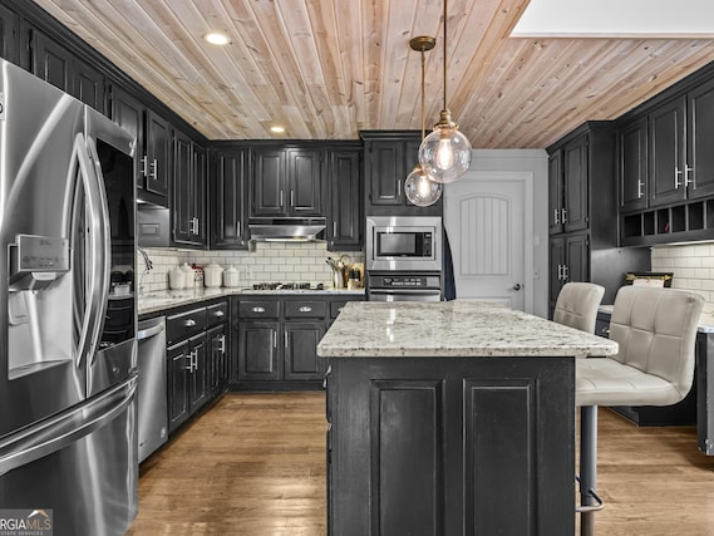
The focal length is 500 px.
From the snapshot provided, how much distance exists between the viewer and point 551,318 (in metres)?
5.26

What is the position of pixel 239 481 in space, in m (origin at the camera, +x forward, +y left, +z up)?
(2.71, 0.63, -1.14)

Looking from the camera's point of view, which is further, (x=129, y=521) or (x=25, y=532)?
(x=129, y=521)

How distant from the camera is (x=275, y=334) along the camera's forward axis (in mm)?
4649

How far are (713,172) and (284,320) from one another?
11.4 feet

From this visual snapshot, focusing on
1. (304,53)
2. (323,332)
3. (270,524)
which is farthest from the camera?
(323,332)

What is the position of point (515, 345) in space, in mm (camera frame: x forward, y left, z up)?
(1506, -480, -236)

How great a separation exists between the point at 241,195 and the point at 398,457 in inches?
154

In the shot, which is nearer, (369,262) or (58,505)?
(58,505)

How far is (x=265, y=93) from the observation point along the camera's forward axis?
142 inches

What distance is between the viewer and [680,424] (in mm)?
3514

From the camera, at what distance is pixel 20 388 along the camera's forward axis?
4.92 ft

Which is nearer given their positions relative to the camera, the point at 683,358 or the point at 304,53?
the point at 683,358

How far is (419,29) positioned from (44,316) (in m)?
2.16

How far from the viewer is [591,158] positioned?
169 inches

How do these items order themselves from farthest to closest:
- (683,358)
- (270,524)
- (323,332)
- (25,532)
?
(323,332) > (270,524) > (683,358) > (25,532)

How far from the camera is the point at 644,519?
2.24 m

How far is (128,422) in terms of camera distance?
7.19ft

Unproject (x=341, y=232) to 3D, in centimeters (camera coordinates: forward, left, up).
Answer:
(501, 15, 35)

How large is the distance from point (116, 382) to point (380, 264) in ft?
9.74

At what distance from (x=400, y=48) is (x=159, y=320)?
2.12 m

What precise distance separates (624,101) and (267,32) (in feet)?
9.07

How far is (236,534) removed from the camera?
2.18 metres
